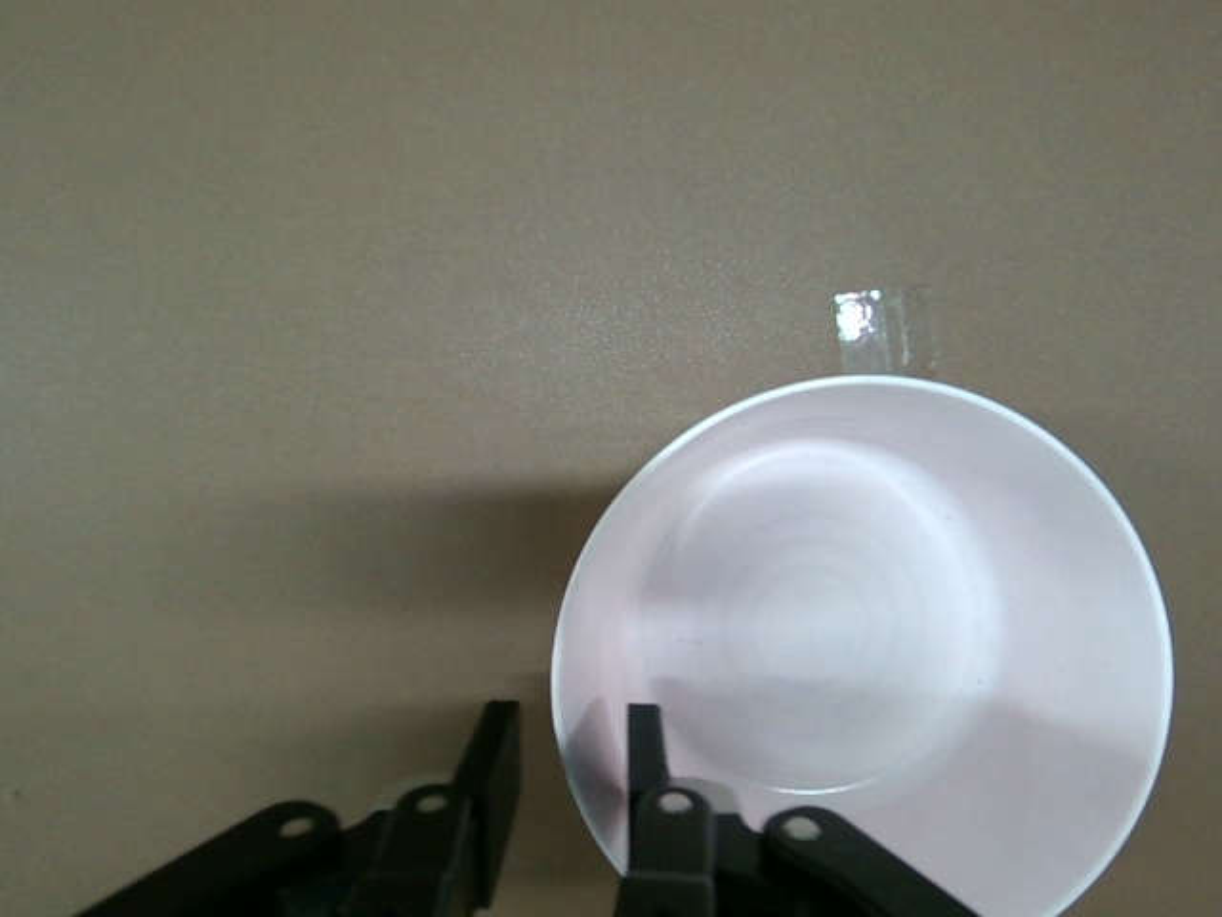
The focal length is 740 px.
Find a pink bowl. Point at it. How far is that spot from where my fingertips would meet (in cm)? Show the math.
Where the fingertips would meet: at (570, 746), depth ≈ 16.4 cm
Pink bowl: at (860, 614), depth ≈ 18.3 cm
Forward = object depth - fingertip depth = 18.3 - 16.4 = 1.9 cm
Right of the fingertips ≈ 7.1 cm
Down from the fingertips ≈ -2.6 cm
Straight-line distance = √(forward² + right² + down²) = √(1.9² + 7.1² + (-2.6)²) = 7.8 cm
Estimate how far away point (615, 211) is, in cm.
18.0
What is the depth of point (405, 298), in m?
0.18
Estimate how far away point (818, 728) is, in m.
0.19
